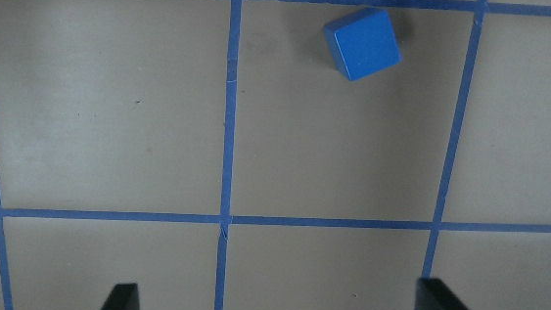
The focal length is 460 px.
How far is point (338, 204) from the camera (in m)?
0.497
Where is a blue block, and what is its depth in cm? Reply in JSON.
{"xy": [361, 38], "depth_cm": 39.3}
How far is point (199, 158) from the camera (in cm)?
47.7
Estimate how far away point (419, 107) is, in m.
0.467
